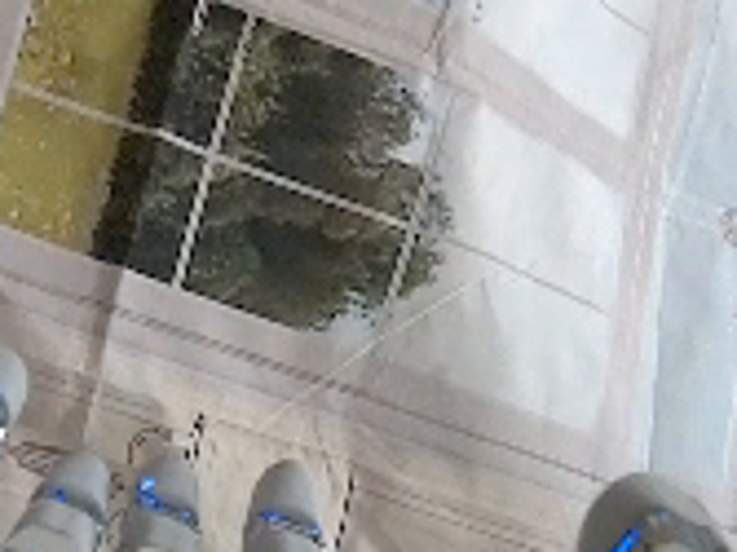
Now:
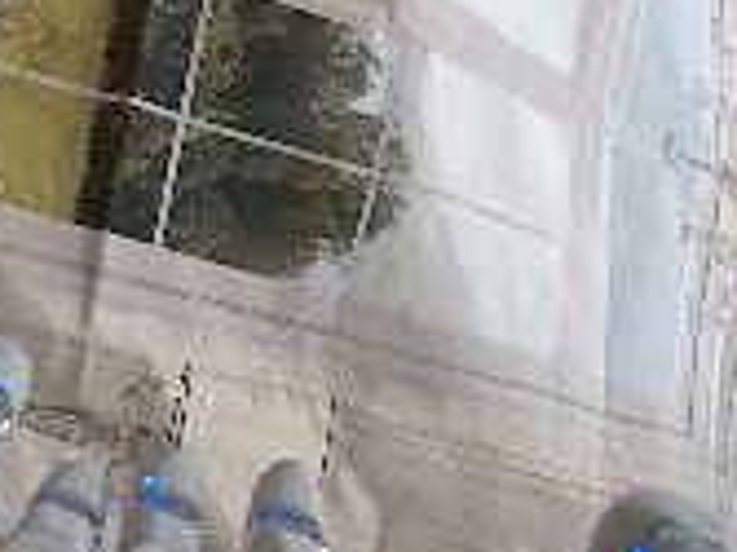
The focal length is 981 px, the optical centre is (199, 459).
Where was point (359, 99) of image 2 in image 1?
[400, 147]
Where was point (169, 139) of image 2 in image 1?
[196, 175]
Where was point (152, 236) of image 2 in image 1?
[171, 275]
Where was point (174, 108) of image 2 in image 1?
[204, 143]
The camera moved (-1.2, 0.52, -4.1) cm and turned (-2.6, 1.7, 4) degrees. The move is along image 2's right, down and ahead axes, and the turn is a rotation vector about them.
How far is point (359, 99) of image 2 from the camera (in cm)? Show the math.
Match in image 1: (400, 147)
Lens distortion: small, but non-square pixels can throw off triangulation
Depth by eye ≈ 62.1 cm
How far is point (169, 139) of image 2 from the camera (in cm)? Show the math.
Match in image 1: (196, 175)
Lens distortion: small, but non-square pixels can throw off triangulation
Depth by eye ≈ 60.9 cm
